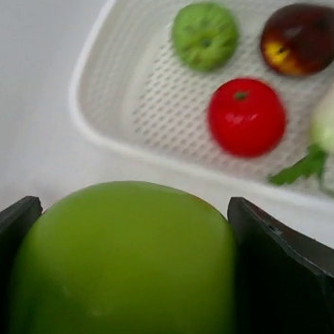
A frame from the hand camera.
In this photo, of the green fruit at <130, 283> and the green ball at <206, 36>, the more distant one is the green ball.
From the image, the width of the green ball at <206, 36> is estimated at 0.07 meters.
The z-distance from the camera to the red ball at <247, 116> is 0.34 meters.
